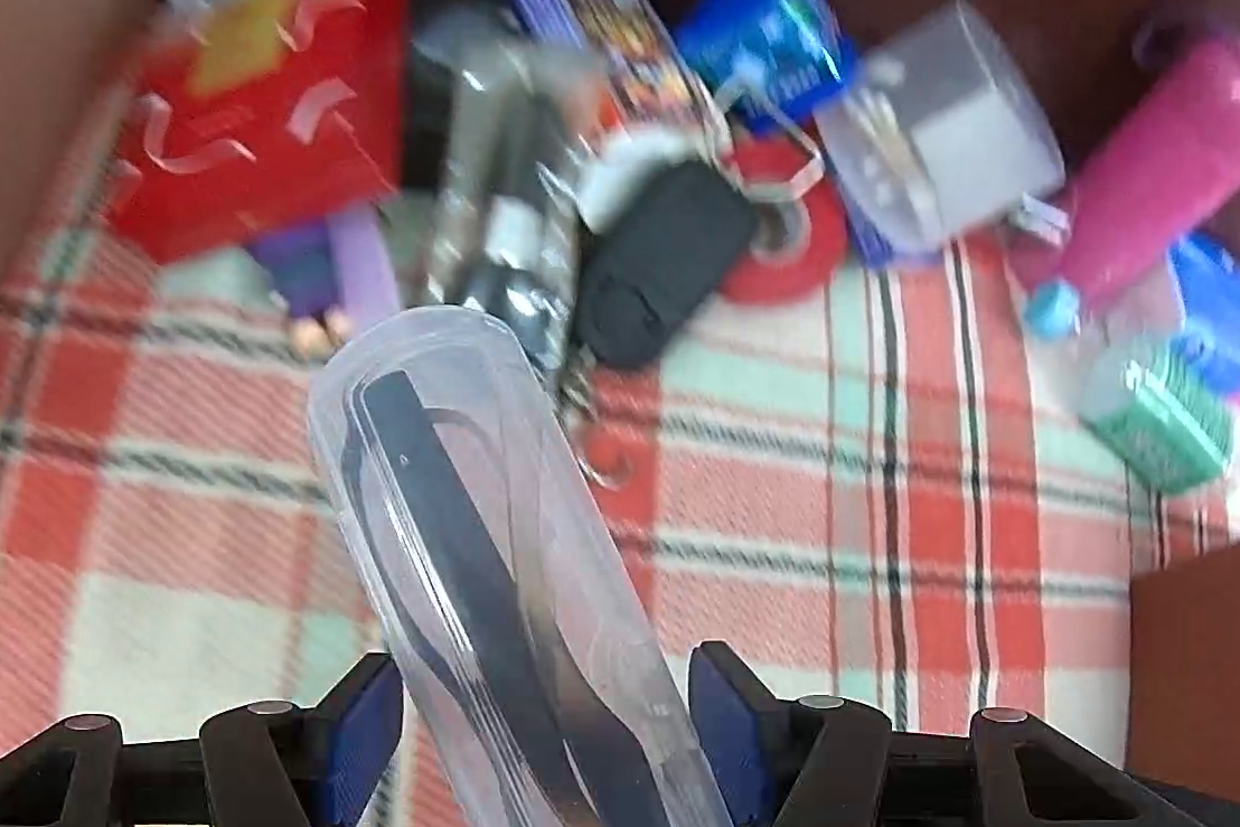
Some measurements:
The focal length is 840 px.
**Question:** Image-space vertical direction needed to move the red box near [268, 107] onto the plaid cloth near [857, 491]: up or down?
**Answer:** down

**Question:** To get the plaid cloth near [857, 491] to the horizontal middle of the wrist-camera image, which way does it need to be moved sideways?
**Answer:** left

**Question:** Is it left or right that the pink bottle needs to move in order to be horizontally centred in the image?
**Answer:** left

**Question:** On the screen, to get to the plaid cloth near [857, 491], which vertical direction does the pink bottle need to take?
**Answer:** down

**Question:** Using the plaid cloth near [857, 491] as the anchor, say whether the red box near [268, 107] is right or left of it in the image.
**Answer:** left

